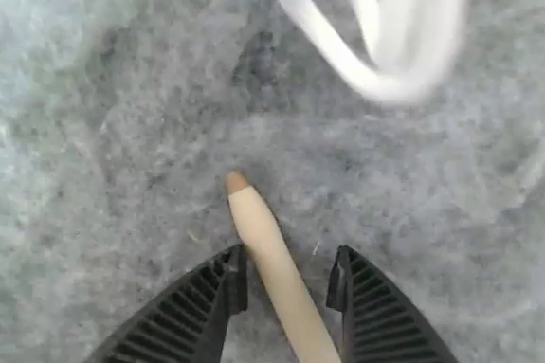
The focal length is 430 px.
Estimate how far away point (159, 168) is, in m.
0.12
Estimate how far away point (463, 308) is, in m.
0.13
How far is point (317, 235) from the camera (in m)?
0.13
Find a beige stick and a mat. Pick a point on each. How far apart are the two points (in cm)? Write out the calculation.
Beige stick: pixel (265, 247), depth ≈ 12.1 cm
Mat: pixel (93, 134), depth ≈ 12.4 cm
Offset in the image plane ≈ 6.0 cm
Depth offset = 12.4 - 12.1 = 0.3 cm
Straight-line distance = √(offset in the image plane² + depth offset²) = √(6.0² + 0.3²) = 6.0 cm
